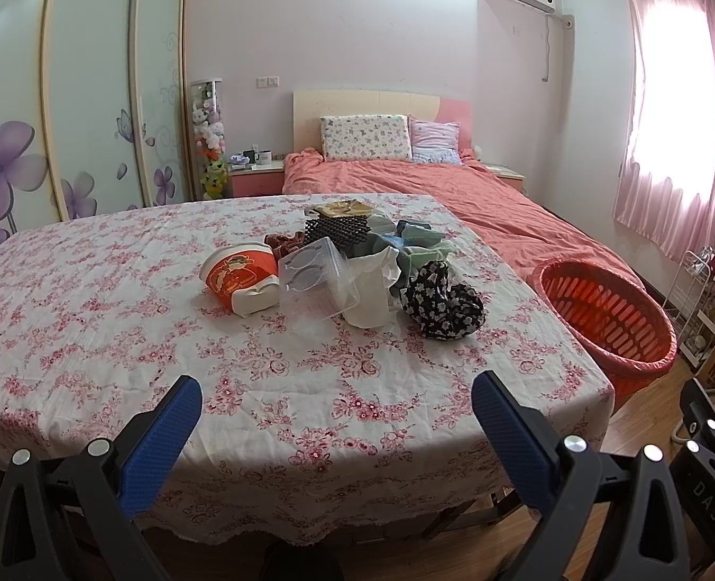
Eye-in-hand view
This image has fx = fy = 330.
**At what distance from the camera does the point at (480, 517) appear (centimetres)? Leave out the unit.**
70

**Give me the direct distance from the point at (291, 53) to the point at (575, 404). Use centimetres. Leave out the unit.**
273

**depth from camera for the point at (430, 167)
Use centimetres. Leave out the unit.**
219

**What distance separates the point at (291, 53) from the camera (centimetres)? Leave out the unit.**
202

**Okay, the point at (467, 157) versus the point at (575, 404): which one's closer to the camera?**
point at (575, 404)

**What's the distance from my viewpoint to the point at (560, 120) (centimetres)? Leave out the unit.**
256

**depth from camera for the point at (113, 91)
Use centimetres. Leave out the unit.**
110

